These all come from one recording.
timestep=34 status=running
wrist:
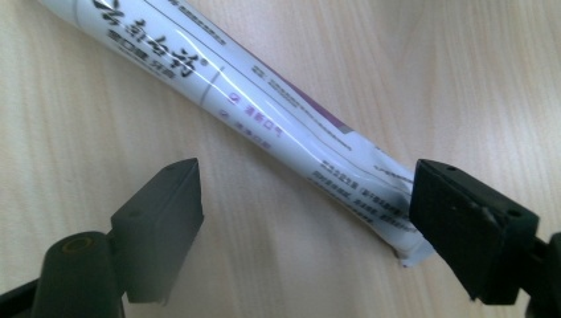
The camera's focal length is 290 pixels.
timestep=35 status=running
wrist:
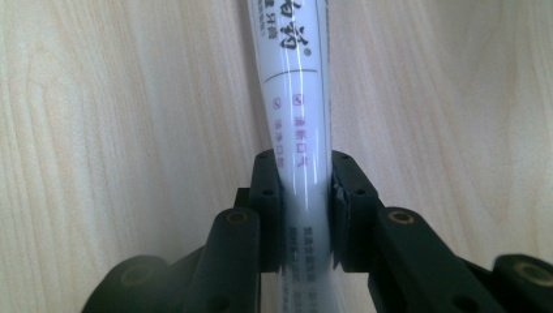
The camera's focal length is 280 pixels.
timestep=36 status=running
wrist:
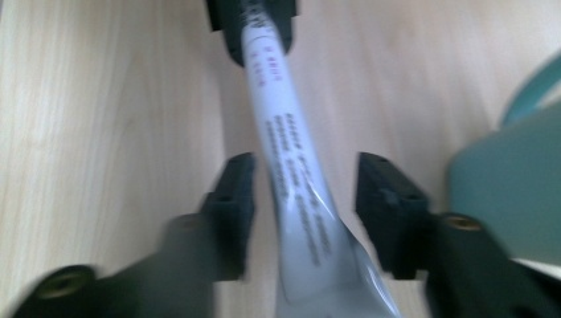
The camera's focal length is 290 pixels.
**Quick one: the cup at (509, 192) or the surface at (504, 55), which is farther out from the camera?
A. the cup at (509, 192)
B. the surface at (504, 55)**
B

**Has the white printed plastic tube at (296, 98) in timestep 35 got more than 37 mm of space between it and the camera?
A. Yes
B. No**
A

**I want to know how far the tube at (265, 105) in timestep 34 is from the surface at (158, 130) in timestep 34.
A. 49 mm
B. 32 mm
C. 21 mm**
A

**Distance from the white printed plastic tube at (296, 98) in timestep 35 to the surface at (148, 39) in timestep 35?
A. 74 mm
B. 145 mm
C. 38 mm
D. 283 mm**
A

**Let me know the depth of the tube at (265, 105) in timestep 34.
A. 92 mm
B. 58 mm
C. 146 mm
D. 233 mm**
A

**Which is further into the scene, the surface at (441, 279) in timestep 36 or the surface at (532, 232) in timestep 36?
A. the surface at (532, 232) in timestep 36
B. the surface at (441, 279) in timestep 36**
A

